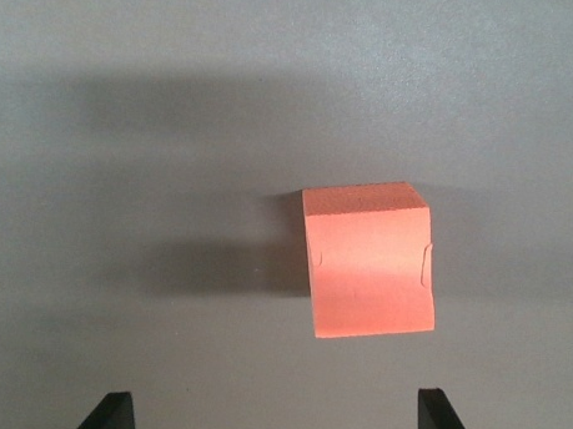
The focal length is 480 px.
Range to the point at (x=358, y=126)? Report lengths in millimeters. 268 mm
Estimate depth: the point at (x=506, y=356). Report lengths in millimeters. 304 mm
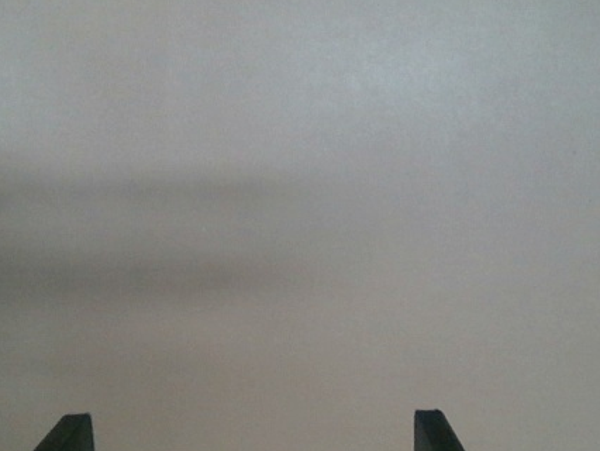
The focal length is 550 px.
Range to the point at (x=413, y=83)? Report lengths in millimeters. 579 mm
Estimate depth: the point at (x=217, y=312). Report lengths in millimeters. 635 mm
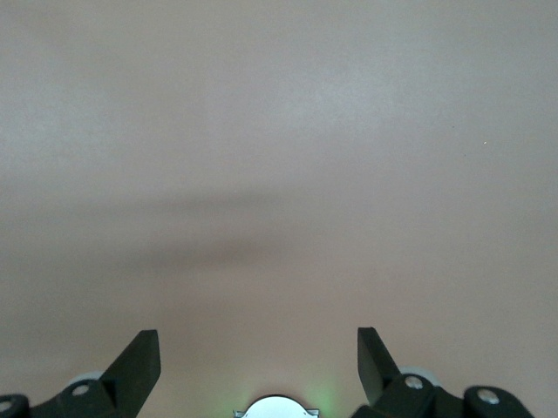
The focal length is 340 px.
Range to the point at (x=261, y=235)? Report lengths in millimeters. 658 mm
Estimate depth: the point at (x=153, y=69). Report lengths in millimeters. 597 mm
